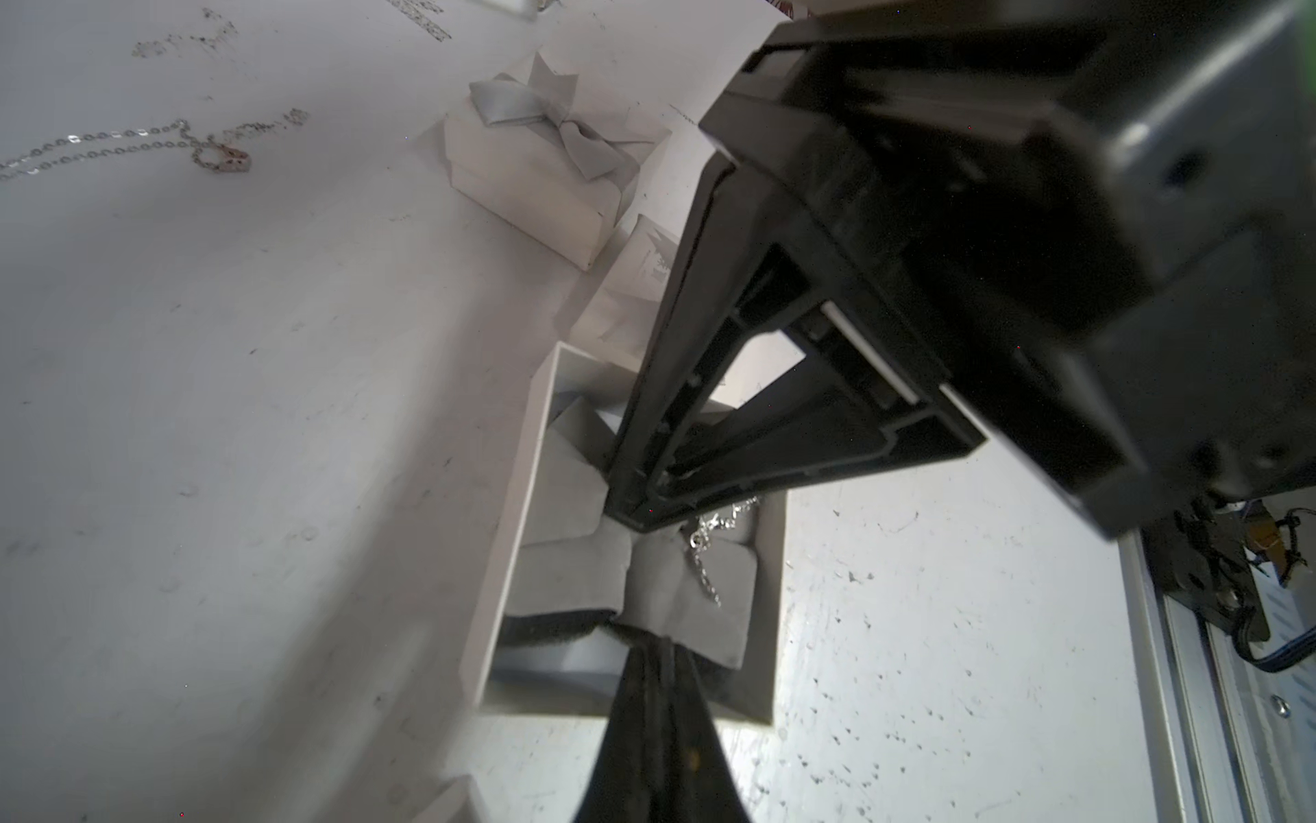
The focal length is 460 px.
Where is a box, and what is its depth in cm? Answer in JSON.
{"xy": [514, 169], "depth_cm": 18.9}
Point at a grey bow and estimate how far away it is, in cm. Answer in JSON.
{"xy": [532, 104], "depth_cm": 18.9}
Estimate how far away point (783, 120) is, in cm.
7.3
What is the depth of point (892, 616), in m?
0.193
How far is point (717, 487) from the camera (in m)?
0.108
